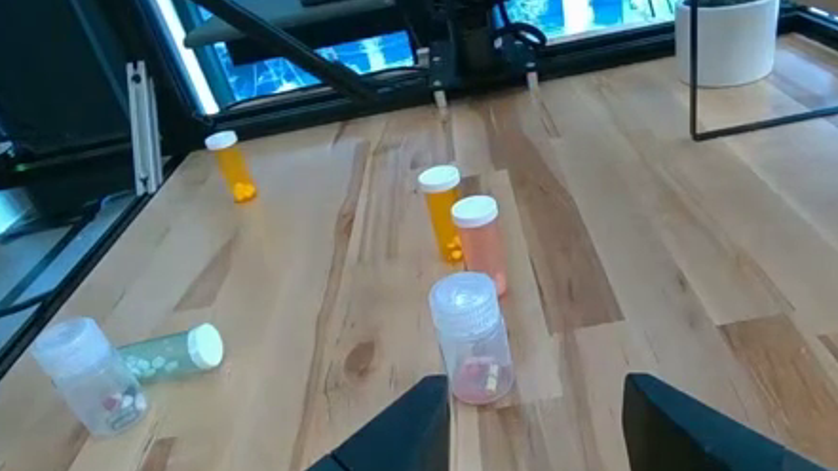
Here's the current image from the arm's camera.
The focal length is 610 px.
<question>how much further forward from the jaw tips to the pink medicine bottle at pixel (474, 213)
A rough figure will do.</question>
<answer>around 24 cm</answer>
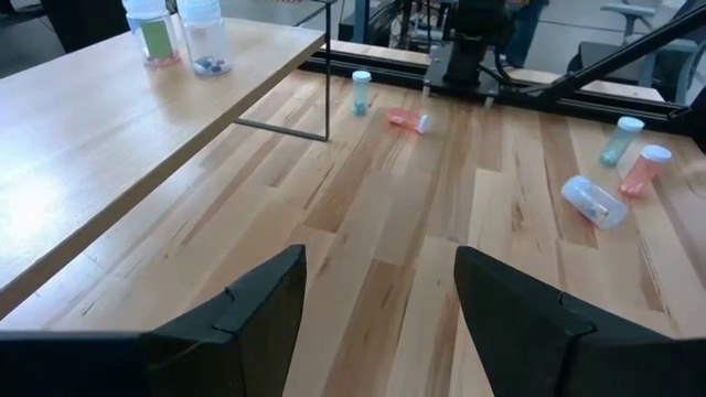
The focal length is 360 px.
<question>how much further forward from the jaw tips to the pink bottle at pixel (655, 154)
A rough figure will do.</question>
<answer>around 29 cm</answer>
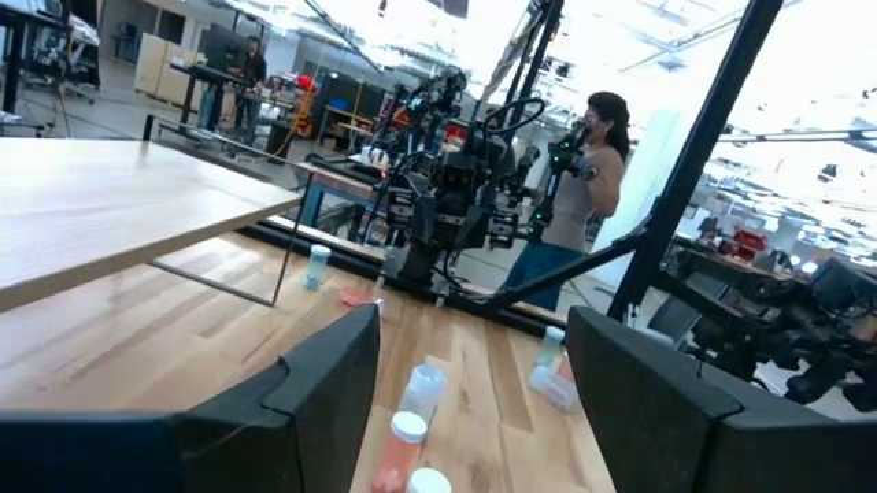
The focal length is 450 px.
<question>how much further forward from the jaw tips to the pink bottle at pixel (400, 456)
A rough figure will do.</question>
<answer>around 16 cm</answer>
